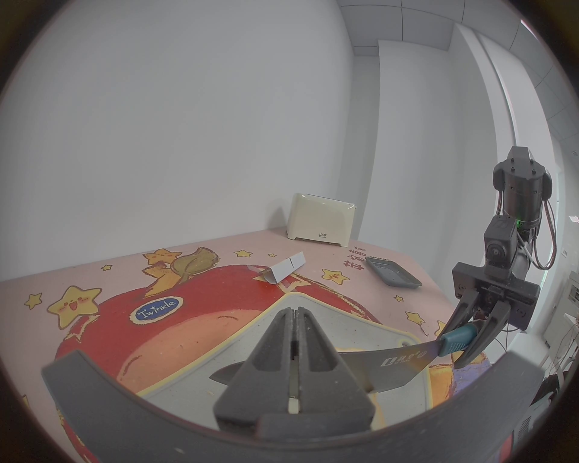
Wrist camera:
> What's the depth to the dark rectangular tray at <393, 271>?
393 millimeters
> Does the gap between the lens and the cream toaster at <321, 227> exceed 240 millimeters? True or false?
true
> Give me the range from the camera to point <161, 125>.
202 millimeters
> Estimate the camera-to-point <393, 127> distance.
1029 millimeters
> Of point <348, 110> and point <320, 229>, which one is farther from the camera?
point <348, 110>
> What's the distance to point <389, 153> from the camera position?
1087 millimeters
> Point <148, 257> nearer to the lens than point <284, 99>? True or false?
true
